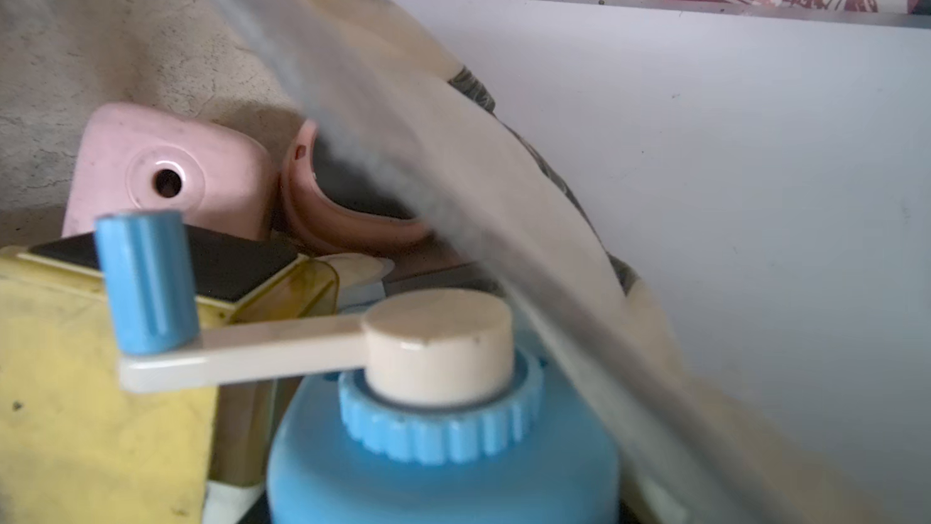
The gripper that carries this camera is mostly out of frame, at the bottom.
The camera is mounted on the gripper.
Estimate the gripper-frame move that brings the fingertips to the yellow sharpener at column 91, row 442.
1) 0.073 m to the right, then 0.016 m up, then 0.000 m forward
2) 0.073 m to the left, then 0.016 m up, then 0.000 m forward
2) 0.073 m to the left, then 0.016 m up, then 0.000 m forward
